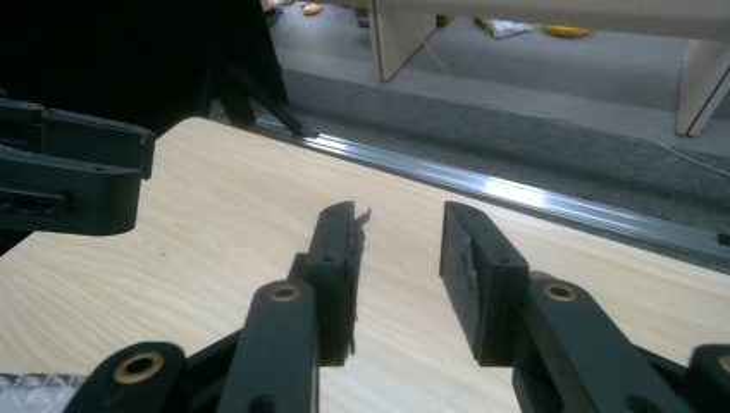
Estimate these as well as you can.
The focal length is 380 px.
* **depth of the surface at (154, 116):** 1267 millimeters
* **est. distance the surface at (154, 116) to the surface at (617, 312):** 1391 millimeters
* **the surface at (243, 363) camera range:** 46 millimeters
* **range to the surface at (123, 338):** 344 millimeters
